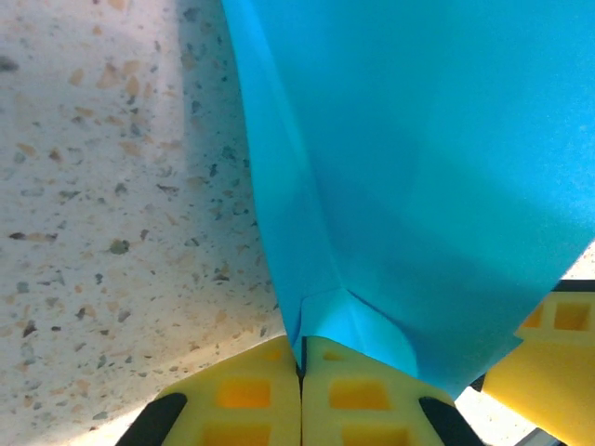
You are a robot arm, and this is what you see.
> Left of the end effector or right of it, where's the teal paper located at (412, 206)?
right
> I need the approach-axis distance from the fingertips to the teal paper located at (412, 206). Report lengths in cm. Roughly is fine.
approx. 1 cm
